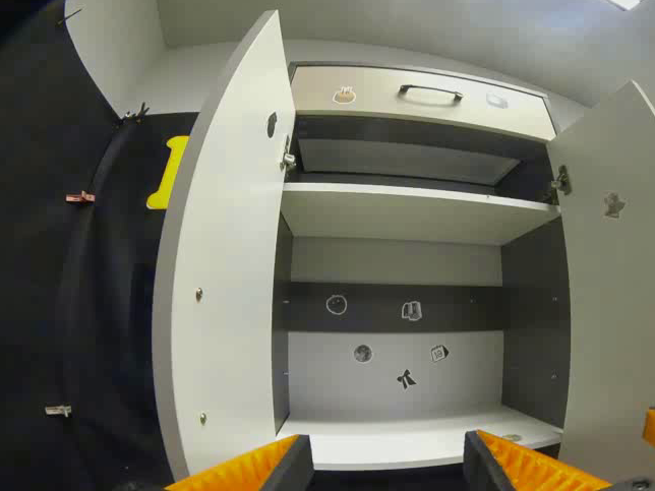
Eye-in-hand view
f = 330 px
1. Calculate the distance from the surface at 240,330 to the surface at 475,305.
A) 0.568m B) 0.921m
A)
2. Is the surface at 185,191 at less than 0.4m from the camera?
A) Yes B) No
A)
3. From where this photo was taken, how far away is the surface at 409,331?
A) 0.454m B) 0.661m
B)
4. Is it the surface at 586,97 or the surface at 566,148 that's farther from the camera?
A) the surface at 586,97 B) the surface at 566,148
A)
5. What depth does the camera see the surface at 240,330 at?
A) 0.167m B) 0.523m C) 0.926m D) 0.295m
D)
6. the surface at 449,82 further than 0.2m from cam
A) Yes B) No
A)
